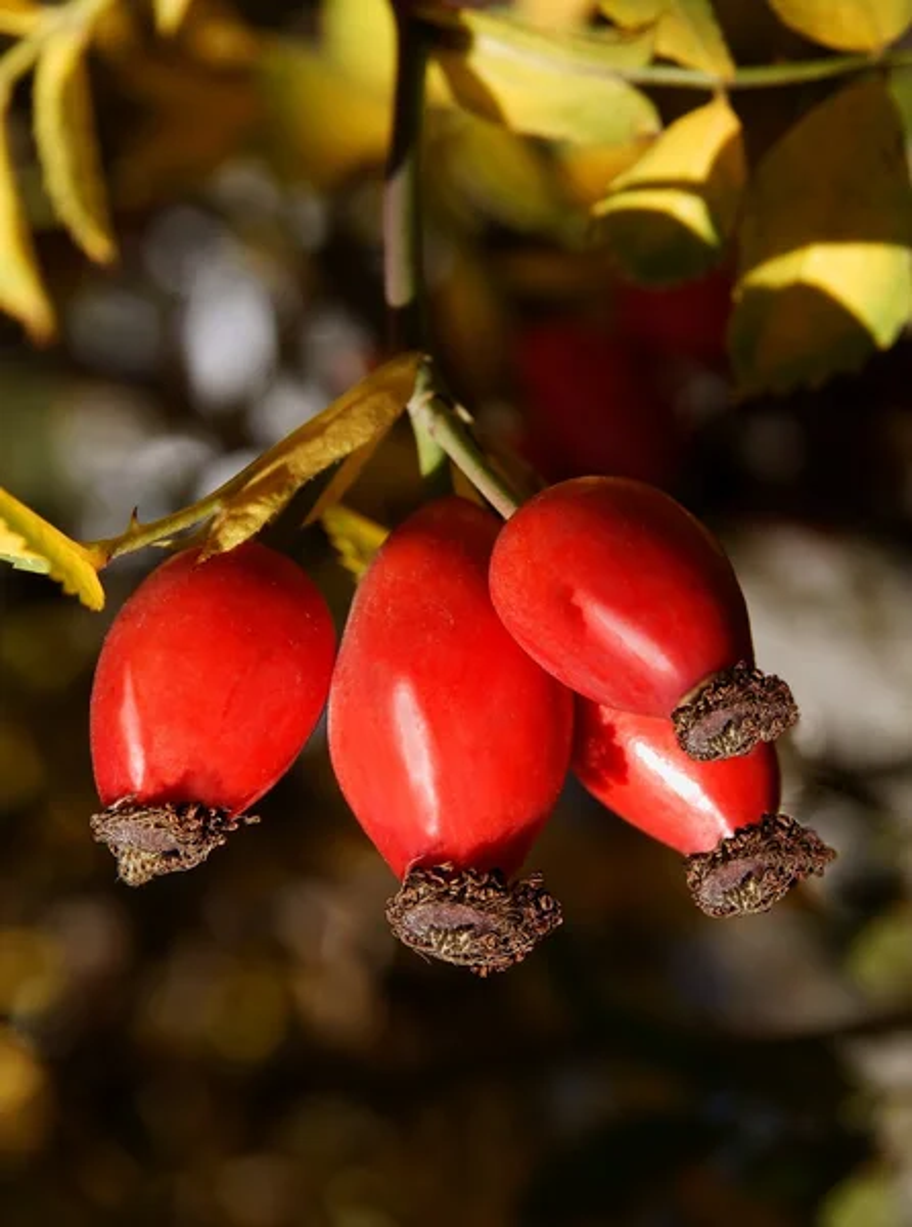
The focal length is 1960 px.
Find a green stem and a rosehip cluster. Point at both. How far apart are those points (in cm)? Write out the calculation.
Green stem: pixel (459, 440), depth ≈ 10.5 cm
Rosehip cluster: pixel (461, 706), depth ≈ 9.6 cm
Difference across the image ≈ 1.4 cm
Depth difference = 10.5 − 9.6 = 0.9 cm
Total distance = √(difference across the image² + depth difference²) = √(1.4² + 0.9²) = 1.7 cm
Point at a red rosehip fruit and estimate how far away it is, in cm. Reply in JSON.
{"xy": [448, 741], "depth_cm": 9.6}
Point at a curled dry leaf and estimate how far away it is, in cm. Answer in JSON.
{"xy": [72, 142], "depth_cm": 13.3}
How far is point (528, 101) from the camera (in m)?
0.116
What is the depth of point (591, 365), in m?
0.180
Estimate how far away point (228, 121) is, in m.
0.159
